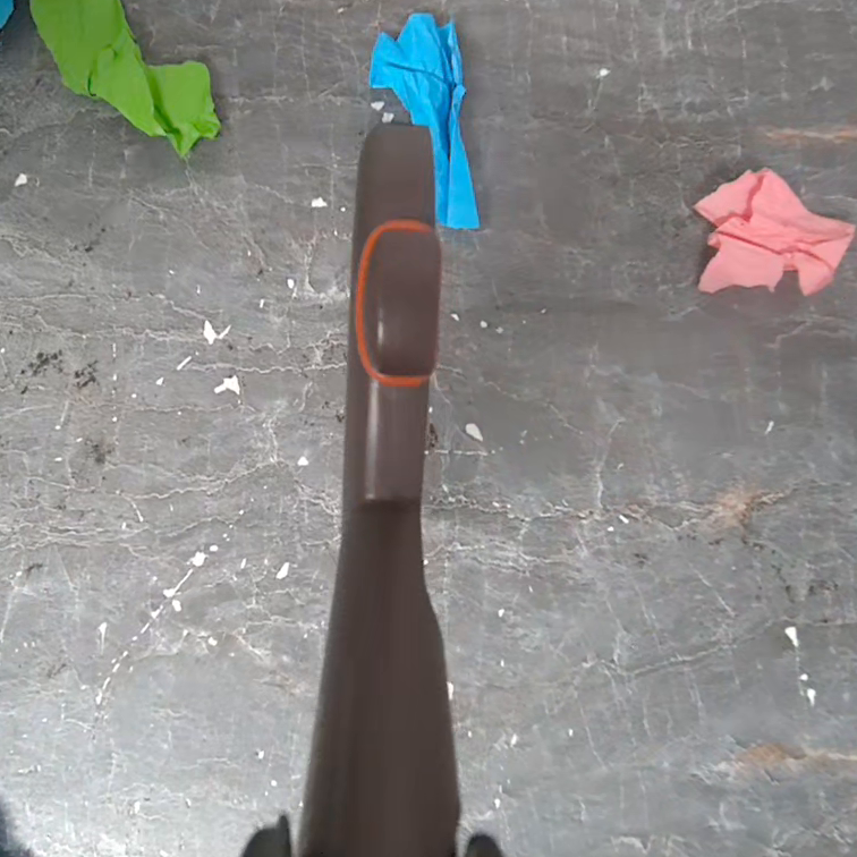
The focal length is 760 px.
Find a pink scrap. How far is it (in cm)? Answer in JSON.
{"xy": [771, 236], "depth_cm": 34.5}
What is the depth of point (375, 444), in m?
0.149
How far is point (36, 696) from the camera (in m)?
0.319
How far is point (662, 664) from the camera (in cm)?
32.7
